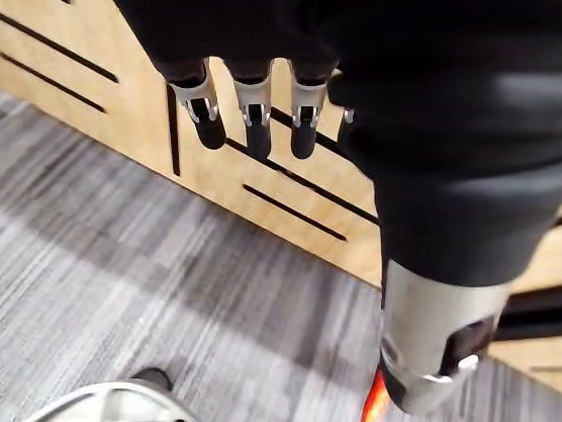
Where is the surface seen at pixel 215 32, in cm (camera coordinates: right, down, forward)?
(-1.7, -4.6, 8.2)

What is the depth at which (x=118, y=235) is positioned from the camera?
643 mm

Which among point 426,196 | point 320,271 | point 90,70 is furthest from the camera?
point 320,271

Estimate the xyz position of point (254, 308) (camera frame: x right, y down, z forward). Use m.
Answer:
(-0.058, 0.210, 0.650)

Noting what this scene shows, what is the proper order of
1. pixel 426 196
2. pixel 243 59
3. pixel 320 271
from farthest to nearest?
pixel 320 271
pixel 243 59
pixel 426 196

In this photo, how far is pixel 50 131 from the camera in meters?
0.705

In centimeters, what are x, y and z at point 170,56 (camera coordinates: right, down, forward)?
(-3.3, -4.6, 9.6)

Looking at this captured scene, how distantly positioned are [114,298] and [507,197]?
2.183ft

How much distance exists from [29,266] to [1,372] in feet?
0.595

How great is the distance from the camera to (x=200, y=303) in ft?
2.050

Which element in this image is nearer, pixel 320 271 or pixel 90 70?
pixel 90 70

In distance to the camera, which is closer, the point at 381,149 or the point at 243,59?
the point at 381,149

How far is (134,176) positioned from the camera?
706 mm

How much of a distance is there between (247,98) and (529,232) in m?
0.136

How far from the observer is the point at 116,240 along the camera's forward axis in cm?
63.6

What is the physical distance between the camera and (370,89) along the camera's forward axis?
61mm

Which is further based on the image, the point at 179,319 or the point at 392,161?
the point at 179,319

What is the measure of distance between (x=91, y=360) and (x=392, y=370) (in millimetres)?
619

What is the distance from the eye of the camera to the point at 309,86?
15.3 cm

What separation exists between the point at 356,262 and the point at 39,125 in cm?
76.4

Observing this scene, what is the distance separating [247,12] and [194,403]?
0.649 metres

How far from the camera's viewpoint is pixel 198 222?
698 millimetres

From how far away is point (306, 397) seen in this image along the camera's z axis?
0.610m
